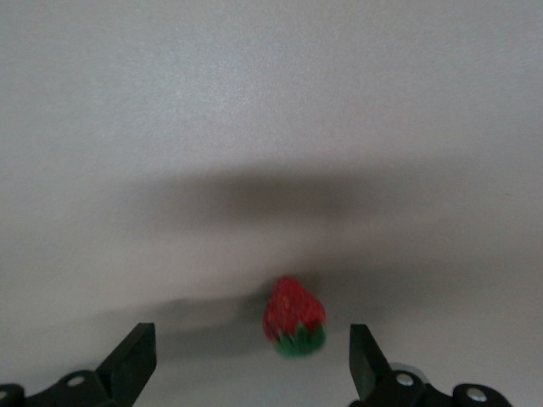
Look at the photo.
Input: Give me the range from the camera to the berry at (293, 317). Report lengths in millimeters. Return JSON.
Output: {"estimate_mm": 161}
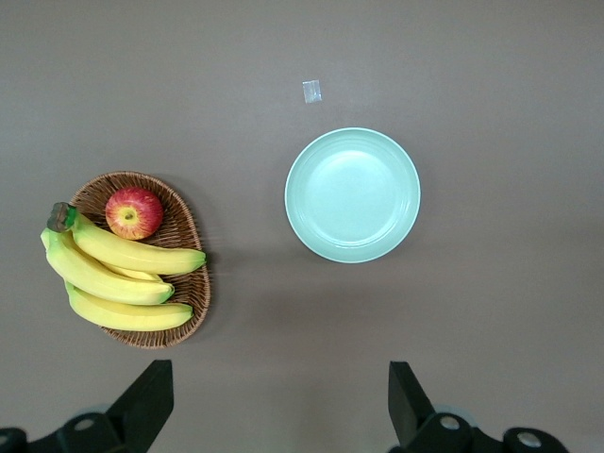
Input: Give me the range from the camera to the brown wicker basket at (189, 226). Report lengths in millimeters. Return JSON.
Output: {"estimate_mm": 544}
